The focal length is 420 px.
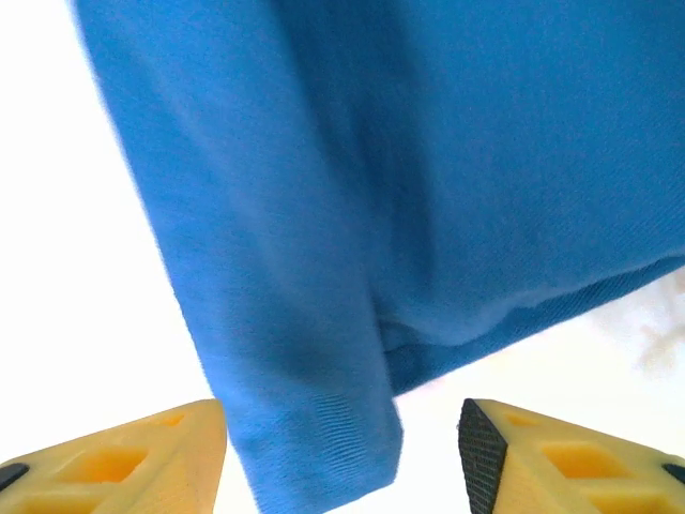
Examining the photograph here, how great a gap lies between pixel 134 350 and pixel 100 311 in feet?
0.07

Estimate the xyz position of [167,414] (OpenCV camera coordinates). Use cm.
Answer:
(-3.4, 3.0, 8.2)

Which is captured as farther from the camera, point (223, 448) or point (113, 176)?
point (113, 176)

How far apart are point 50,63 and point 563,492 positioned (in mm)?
210

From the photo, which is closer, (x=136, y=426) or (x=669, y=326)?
(x=136, y=426)

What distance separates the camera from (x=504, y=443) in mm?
70

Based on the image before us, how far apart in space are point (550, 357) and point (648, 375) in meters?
0.04

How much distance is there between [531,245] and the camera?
5.29 inches

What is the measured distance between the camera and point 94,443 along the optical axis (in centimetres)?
7.0

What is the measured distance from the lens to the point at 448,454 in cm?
16.8

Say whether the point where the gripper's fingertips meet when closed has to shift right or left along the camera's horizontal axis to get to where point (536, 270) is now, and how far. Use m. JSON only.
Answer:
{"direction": "right", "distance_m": 0.062}

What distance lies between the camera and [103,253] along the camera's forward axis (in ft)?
0.56

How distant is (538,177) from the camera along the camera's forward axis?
0.437 feet

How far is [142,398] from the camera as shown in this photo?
176mm

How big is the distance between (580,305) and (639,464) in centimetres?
9.9

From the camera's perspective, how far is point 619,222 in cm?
13.4

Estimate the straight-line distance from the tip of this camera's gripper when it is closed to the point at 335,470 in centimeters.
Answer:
4.3

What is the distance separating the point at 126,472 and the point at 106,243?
0.12 m

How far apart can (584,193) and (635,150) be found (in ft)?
0.07

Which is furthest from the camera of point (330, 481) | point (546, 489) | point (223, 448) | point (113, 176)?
point (113, 176)

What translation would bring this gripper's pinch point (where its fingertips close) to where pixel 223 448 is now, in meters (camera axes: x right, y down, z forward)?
(-0.027, 0.006, 0.000)

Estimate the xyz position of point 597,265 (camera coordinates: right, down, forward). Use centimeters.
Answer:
(8.4, 0.1, 13.7)

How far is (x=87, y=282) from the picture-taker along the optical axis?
6.78 inches

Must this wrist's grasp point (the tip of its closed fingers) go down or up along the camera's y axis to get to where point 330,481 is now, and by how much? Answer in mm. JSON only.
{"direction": "down", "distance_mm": 31}

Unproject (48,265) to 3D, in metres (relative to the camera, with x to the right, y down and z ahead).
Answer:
(-0.122, 0.001, 0.173)

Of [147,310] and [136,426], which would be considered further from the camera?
[147,310]

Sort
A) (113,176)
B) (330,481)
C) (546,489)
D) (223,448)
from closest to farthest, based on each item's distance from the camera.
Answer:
(546,489) → (223,448) → (330,481) → (113,176)
